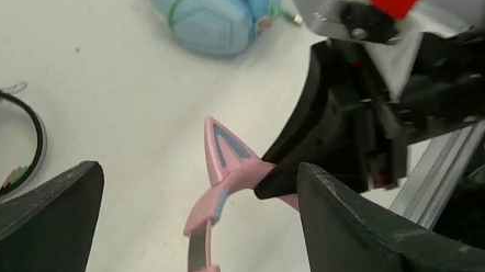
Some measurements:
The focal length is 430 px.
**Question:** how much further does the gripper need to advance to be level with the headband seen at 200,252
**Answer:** 1.2 centimetres

